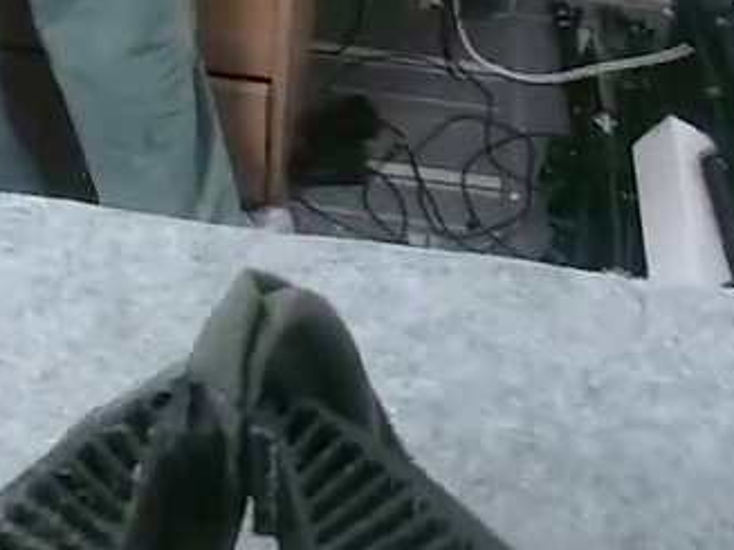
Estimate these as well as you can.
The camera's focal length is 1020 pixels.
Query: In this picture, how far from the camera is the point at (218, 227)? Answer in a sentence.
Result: Relative to the camera, the point at (218, 227) sits at a depth of 34.6 cm.
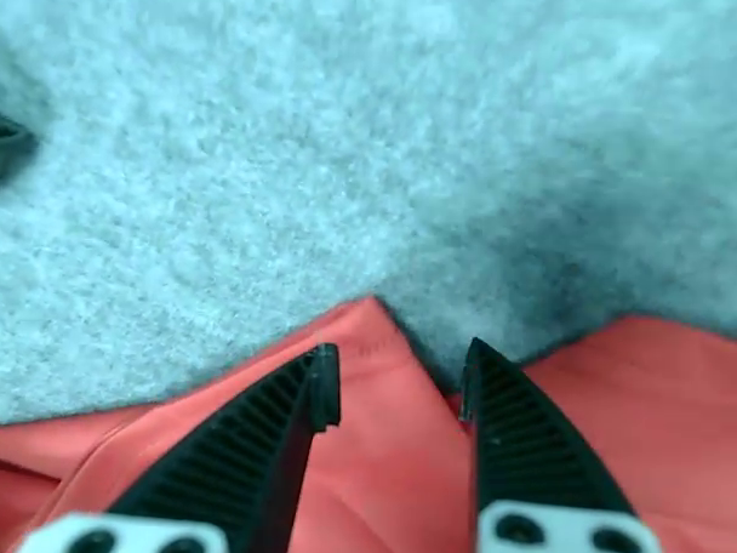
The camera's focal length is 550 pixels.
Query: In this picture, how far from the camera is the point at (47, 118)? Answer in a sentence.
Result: Relative to the camera, the point at (47, 118) sits at a depth of 12.0 cm.
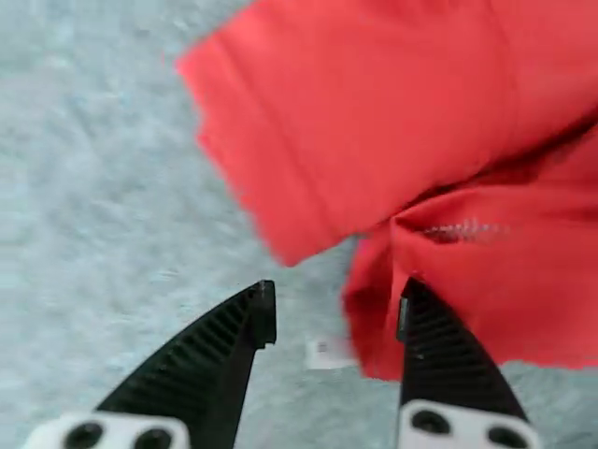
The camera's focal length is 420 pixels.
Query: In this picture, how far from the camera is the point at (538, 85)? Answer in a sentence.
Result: Relative to the camera, the point at (538, 85) sits at a depth of 13.0 cm.
